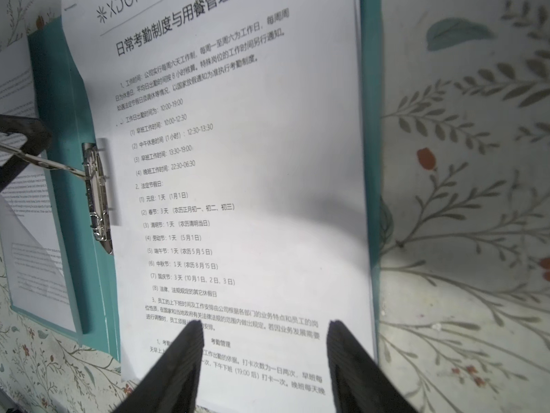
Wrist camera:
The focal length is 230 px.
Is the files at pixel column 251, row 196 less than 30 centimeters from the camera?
yes
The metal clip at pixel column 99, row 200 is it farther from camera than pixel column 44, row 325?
no
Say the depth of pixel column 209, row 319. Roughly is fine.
around 17 centimeters
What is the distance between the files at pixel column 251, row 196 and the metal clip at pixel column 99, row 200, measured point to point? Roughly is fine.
around 15 centimeters
